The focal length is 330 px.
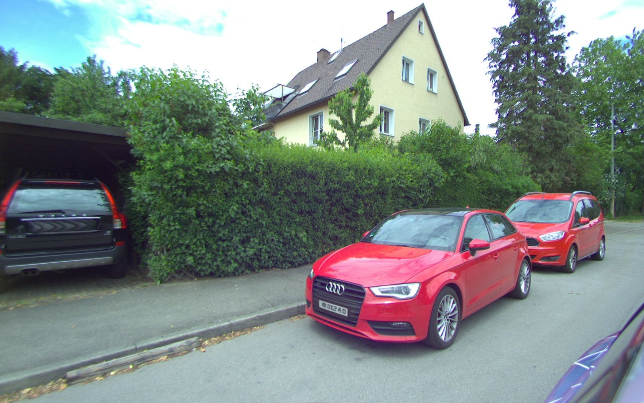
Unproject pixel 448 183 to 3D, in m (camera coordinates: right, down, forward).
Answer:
(3.99, -0.41, 10.15)

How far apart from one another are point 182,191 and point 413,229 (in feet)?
12.6

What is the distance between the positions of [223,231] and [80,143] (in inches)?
128

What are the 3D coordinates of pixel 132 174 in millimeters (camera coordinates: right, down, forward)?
(-3044, -373, 5473)

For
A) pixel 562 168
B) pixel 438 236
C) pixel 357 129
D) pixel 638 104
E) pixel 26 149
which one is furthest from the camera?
pixel 638 104

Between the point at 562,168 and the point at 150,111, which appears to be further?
the point at 562,168

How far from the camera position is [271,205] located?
631 cm

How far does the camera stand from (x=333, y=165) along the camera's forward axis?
278 inches

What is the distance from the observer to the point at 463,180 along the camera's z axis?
34.7 feet

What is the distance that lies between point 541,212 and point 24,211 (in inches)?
466

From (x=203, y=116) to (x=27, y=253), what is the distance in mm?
3139

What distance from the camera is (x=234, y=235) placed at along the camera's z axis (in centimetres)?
580

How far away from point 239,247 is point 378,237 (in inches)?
99.7

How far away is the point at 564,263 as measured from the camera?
7049mm

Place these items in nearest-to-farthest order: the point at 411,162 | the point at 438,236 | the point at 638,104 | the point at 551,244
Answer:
the point at 438,236
the point at 551,244
the point at 411,162
the point at 638,104

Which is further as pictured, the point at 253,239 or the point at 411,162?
the point at 411,162

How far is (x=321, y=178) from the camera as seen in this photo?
680 centimetres

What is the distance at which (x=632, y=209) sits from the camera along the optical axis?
32130 millimetres

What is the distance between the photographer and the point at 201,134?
222 inches

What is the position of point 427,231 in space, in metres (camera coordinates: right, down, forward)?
(1.82, 0.55, 5.51)

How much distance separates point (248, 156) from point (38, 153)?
15.7 feet

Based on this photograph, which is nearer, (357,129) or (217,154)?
(217,154)

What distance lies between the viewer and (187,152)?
5281 millimetres
